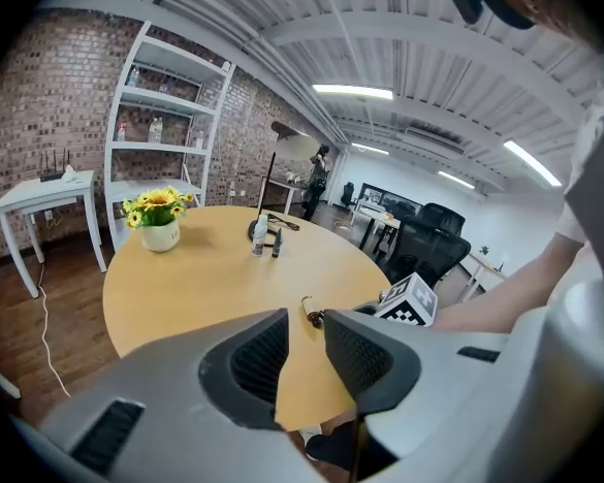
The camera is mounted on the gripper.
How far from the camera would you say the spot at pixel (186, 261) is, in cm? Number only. 39.1
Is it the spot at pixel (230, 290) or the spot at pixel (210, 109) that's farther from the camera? spot at pixel (210, 109)
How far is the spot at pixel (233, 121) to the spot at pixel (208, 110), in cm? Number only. 99.1
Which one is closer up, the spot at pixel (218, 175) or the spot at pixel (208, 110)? spot at pixel (208, 110)
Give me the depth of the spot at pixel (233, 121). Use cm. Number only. 189.0
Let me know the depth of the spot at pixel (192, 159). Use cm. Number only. 171.2
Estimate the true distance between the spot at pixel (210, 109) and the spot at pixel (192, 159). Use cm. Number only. 86.9
